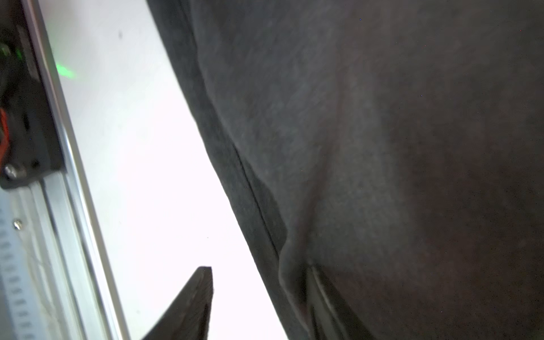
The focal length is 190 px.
Measured from the camera, the point at (x=69, y=219) is 16.8 cm away.
The distance from the camera to the point at (x=111, y=81) minus the distance to the point at (x=283, y=122) comes out to 6.0 cm.
Measured from the camera, the point at (x=467, y=160) is 8.0 cm away.
